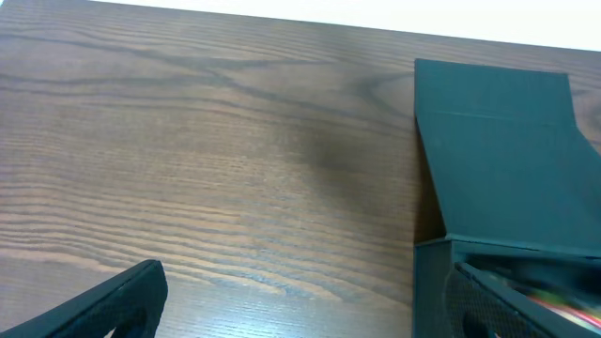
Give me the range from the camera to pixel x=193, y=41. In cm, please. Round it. 42 centimetres
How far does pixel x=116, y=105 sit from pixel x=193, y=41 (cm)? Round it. 13 centimetres
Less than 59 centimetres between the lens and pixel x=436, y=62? yes
